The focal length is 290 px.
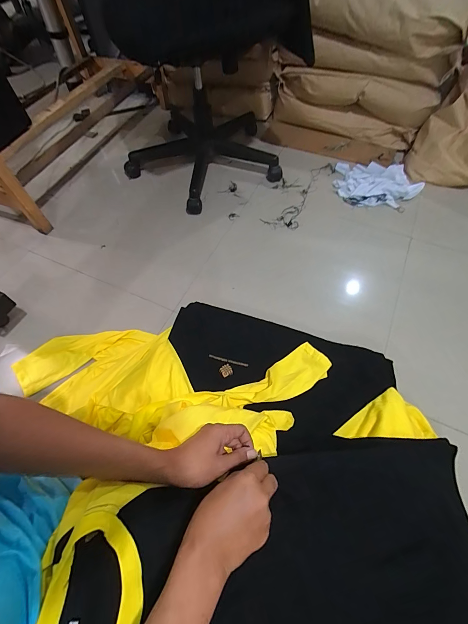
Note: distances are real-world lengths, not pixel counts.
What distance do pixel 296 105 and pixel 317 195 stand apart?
17.91 inches

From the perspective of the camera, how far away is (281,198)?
3.627 ft

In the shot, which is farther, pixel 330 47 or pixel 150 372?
pixel 330 47

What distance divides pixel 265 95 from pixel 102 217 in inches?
35.99

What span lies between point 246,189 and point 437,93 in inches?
30.01

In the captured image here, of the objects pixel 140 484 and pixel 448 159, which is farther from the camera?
pixel 448 159

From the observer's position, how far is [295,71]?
1.13 meters

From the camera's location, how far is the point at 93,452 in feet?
1.21

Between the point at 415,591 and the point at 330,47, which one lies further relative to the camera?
the point at 330,47

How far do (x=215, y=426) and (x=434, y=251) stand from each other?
93.8 centimetres

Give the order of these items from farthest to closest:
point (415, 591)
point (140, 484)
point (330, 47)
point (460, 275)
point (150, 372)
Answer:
point (330, 47)
point (460, 275)
point (150, 372)
point (415, 591)
point (140, 484)

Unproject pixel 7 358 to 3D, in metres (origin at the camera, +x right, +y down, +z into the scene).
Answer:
(-0.628, 0.130, 0.793)

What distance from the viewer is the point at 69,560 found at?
0.986 feet

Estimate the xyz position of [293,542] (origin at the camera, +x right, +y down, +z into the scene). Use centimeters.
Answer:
(9.1, 35.4, 43.8)

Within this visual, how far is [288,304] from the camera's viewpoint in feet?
2.90

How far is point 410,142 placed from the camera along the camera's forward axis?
1164mm

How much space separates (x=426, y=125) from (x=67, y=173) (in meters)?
1.44

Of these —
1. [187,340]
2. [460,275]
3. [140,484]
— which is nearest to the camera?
[140,484]

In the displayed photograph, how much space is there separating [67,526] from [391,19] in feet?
4.92

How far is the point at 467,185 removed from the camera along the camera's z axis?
1.06m

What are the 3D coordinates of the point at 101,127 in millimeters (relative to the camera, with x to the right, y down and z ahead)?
(-588, -822, 1274)

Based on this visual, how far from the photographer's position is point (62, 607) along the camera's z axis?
0.28 metres

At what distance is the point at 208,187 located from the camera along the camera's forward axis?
1.15 meters
